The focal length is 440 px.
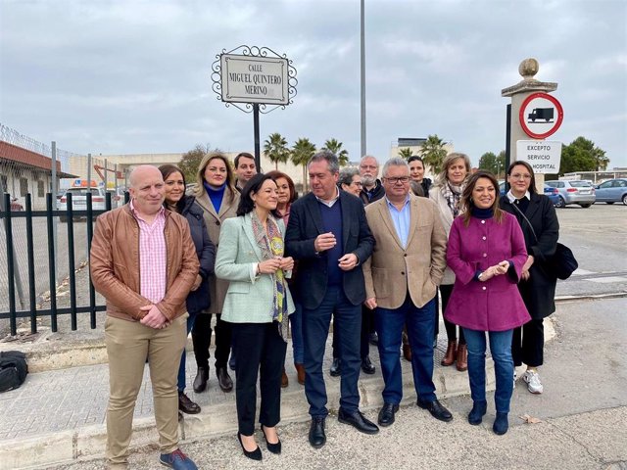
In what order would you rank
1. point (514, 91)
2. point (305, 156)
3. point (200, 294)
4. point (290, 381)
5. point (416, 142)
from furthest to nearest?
point (416, 142)
point (305, 156)
point (514, 91)
point (290, 381)
point (200, 294)

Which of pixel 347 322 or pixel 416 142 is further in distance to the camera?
pixel 416 142

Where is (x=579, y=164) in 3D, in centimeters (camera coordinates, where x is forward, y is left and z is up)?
(5891, -3545, 934)

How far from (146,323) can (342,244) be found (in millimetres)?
1486

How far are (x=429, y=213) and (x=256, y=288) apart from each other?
1576mm

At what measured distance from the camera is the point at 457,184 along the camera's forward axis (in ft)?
14.0

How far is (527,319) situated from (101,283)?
3132mm

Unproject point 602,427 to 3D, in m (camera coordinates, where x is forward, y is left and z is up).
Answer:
(3.47, -2.28, -1.51)

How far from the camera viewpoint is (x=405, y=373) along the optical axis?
13.7 ft

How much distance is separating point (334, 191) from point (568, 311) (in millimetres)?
4835

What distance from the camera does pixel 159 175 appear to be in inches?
112

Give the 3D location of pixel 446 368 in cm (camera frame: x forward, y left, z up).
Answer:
(430, -129, -130)

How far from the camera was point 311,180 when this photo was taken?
3.43m

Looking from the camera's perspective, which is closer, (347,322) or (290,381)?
(347,322)

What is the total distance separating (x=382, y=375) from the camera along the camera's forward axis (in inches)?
160

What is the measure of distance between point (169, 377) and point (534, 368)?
336 centimetres

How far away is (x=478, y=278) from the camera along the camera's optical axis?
343 centimetres

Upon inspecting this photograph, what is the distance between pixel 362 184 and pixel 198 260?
2.13 meters

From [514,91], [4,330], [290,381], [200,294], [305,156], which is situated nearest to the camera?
[200,294]

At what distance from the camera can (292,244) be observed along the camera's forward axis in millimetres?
3275

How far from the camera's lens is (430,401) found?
12.3ft

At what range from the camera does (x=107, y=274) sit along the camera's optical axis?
272 cm
